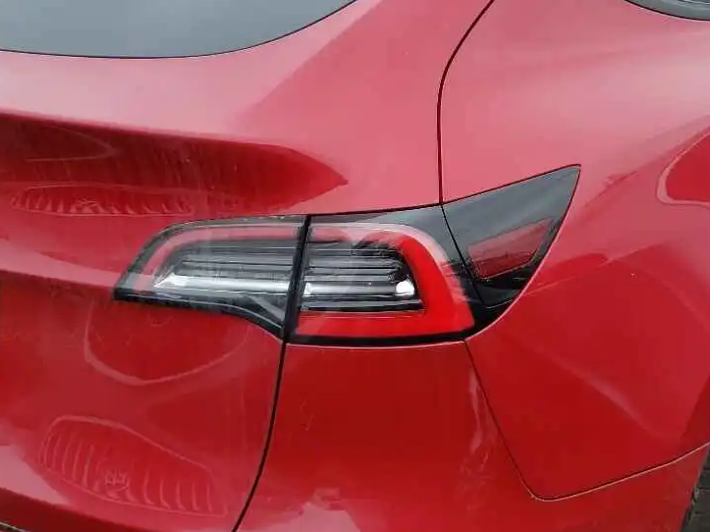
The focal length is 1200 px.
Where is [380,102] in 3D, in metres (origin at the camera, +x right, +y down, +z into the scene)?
(0.03, -0.21, 1.54)

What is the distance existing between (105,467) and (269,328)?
0.33 m

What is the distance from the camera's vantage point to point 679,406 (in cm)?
170

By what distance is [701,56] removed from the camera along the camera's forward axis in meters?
1.85

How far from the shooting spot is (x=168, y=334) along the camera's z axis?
5.13ft

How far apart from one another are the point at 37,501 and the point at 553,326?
73 cm

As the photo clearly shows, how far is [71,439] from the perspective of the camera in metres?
1.67

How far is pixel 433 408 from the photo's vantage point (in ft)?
4.92

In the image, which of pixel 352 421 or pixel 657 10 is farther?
pixel 657 10

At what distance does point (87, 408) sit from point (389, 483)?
16.8 inches

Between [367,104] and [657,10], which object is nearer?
[367,104]

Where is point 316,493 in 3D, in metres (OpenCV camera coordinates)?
(-0.05, 0.29, 1.54)

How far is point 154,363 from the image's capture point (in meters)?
1.58

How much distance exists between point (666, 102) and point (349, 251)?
586mm

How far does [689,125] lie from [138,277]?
32.4 inches

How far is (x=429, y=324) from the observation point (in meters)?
1.47

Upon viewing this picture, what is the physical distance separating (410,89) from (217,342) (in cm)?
41

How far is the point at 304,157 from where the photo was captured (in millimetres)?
1491

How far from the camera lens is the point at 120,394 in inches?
63.9

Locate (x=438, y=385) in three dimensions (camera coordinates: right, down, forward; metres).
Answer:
(0.10, 0.15, 1.49)
